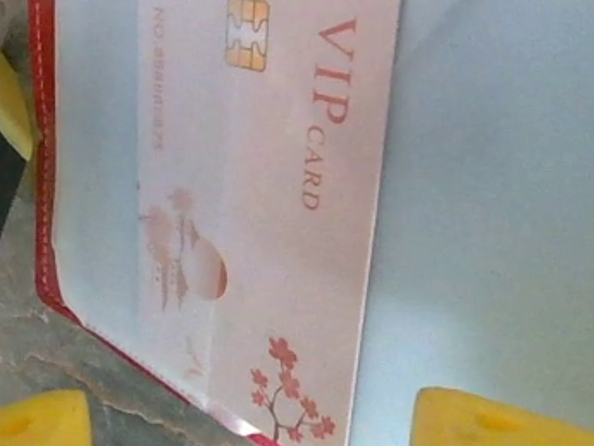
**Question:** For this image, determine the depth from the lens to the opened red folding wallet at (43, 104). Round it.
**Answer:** 6 in

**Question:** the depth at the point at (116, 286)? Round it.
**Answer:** 6 in

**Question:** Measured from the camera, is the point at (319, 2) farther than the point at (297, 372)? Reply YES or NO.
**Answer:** NO

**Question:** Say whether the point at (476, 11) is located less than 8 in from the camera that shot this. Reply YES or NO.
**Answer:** YES

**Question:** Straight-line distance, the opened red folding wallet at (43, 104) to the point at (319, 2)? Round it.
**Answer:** 3 in

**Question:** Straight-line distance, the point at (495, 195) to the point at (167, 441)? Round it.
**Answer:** 4 in

